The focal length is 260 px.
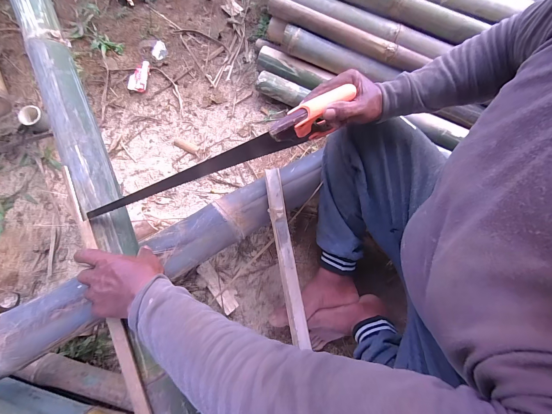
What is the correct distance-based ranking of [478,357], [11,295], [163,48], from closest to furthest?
[478,357] < [11,295] < [163,48]

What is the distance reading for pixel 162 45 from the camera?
78.0cm

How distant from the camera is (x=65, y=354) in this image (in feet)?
1.820

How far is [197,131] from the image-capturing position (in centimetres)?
72.5

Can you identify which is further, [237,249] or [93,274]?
[237,249]

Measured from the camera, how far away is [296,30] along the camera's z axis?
644mm

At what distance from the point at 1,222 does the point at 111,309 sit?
1.885 ft

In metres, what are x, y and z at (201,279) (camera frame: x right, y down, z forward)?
(-0.178, 0.172, 0.609)

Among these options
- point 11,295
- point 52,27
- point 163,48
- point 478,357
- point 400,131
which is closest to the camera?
point 478,357

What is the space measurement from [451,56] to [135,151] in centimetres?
73.7

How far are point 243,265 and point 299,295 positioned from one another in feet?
0.558

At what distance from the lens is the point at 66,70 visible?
483 mm

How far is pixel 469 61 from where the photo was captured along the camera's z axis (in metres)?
0.358

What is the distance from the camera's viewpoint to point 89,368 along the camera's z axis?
21.70 inches

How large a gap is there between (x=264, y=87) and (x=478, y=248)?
0.650 meters

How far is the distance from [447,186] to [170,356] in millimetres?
332

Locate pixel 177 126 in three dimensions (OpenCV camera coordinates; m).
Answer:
(-0.280, -0.230, 0.729)

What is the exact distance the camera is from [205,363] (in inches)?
8.83

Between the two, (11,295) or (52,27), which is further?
(11,295)

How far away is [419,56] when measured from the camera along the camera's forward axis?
628mm

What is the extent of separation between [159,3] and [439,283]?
1066mm

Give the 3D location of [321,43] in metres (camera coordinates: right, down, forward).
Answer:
(0.115, -0.418, 0.655)
